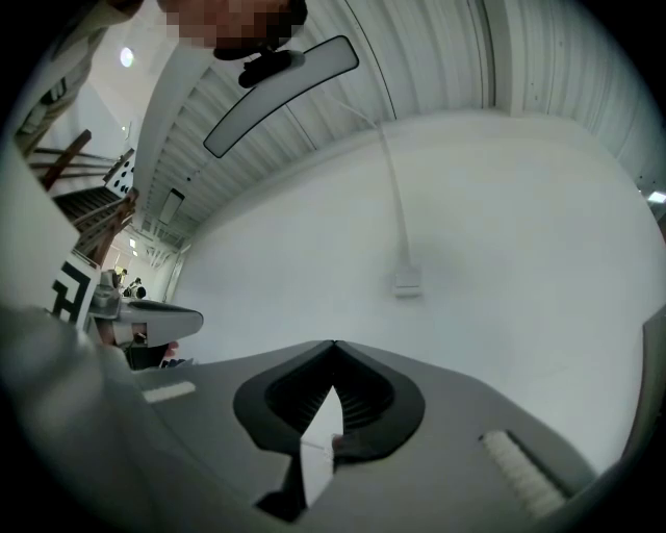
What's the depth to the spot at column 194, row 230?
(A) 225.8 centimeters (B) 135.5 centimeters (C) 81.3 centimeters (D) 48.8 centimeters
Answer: A
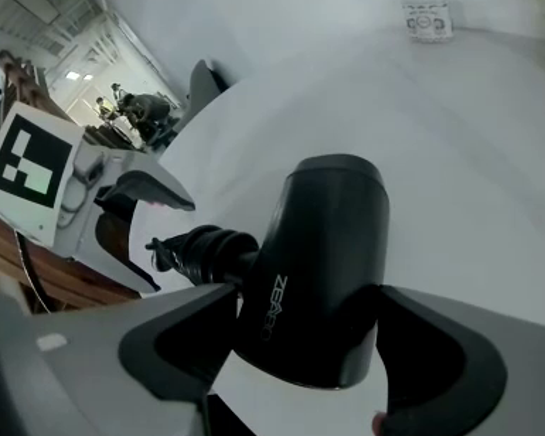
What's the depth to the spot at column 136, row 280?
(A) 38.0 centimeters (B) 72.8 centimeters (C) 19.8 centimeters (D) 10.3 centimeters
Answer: C
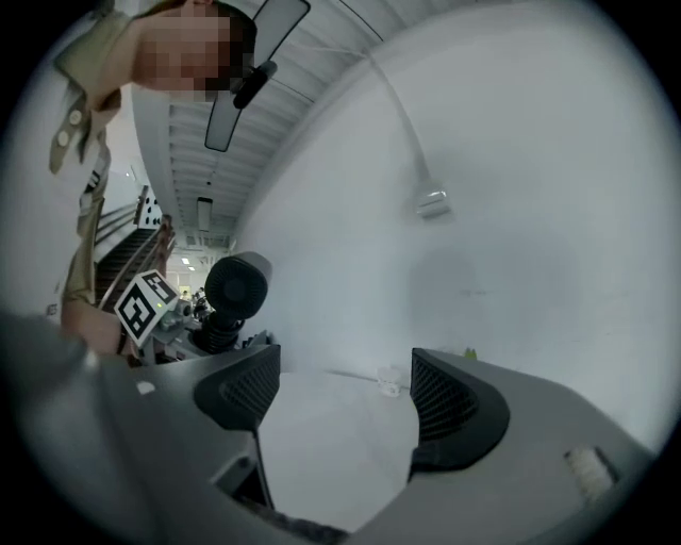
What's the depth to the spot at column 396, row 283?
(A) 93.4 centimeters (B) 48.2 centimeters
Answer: B
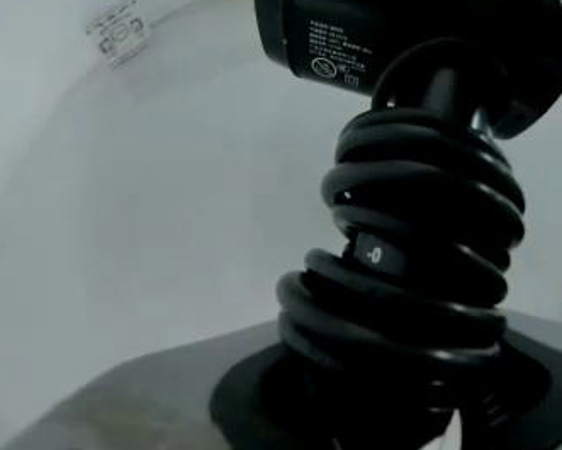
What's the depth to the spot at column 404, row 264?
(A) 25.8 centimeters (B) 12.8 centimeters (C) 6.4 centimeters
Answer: C
